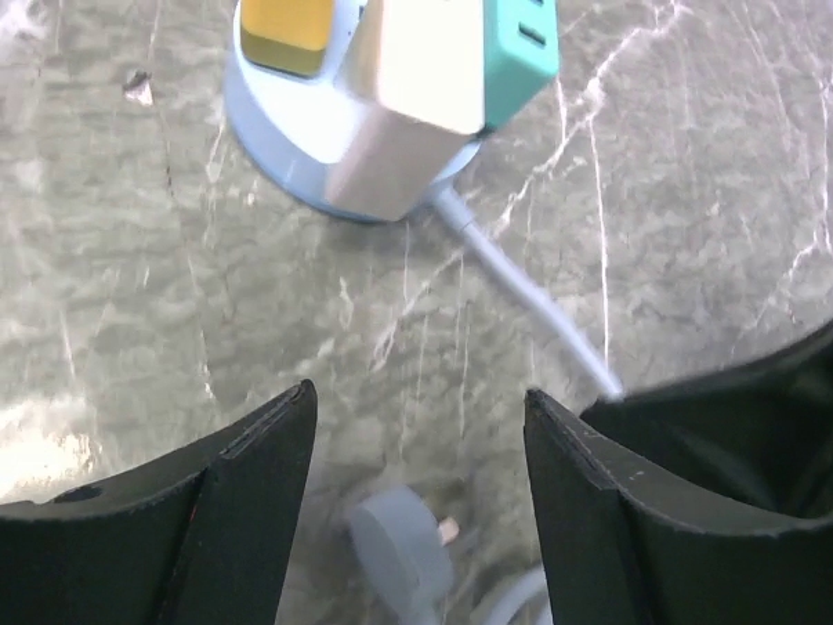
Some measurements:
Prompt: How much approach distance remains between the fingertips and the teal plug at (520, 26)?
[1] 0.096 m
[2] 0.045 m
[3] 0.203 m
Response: 1

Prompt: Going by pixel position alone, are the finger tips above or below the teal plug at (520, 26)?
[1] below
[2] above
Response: 1

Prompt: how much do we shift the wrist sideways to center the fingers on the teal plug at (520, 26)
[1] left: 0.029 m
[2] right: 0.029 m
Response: 2

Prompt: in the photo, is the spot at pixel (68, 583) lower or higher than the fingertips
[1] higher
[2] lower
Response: 2

